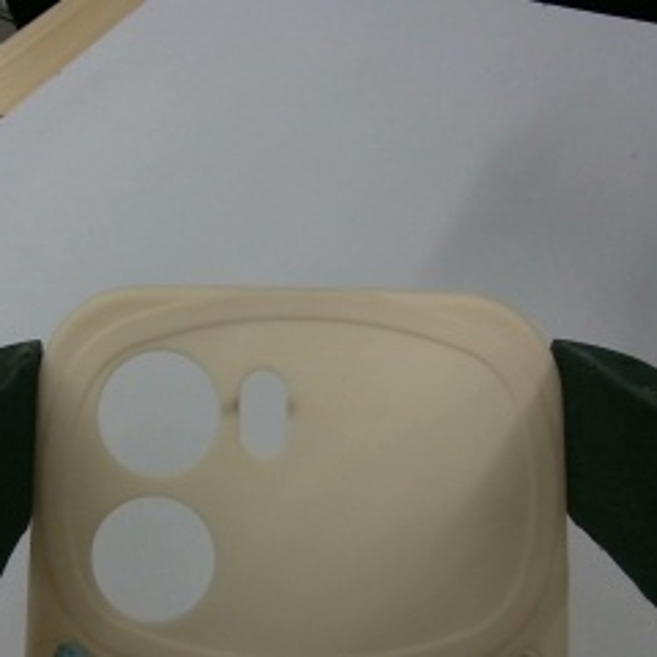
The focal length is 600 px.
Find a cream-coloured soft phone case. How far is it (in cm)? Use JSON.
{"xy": [362, 499], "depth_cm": 8.2}
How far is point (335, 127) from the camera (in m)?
0.337
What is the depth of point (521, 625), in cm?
8.1
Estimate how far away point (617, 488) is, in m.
0.076
